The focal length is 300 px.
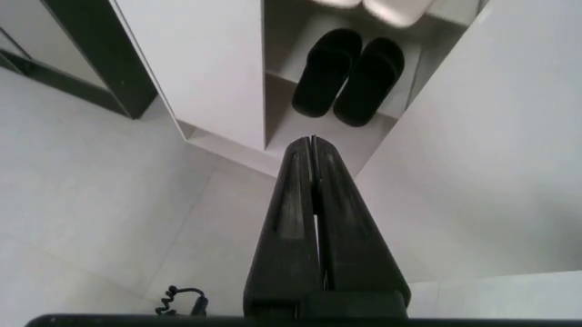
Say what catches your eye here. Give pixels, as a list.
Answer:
- pale floor (110, 182)

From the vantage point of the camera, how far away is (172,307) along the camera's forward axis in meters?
0.774

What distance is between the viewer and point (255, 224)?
33.05 inches

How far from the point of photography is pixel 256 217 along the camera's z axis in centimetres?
84.9

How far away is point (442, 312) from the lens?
736 mm
